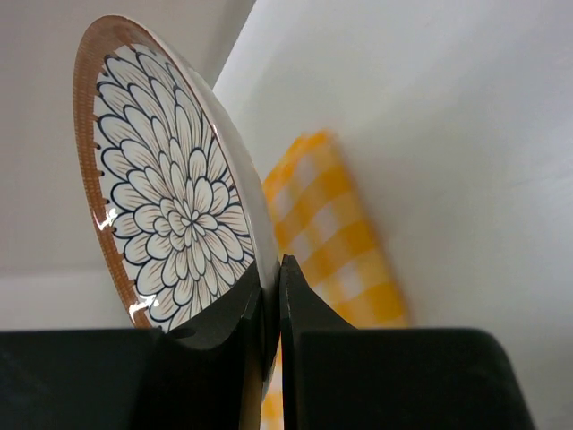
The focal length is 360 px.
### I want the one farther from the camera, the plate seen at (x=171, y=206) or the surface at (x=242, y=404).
The plate seen at (x=171, y=206)

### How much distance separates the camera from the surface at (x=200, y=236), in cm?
Approx. 21.0cm

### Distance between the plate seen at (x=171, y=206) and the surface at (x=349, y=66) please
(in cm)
Approx. 18.8cm

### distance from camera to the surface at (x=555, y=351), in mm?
Approx. 183mm

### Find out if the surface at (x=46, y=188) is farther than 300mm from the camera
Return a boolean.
True

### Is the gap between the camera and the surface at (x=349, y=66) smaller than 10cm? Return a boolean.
False

